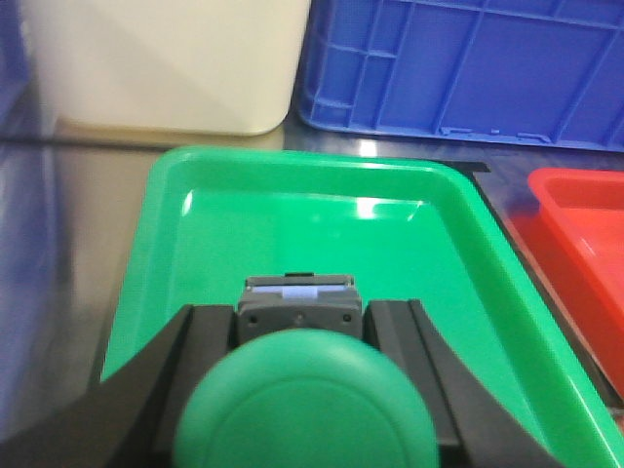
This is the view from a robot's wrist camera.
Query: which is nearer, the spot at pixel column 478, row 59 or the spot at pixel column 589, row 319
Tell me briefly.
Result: The spot at pixel column 589, row 319.
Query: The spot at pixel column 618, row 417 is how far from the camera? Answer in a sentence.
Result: The spot at pixel column 618, row 417 sits about 293 millimeters away.
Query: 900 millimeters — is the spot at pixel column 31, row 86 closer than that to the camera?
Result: yes
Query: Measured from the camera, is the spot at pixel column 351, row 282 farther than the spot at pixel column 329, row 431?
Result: yes
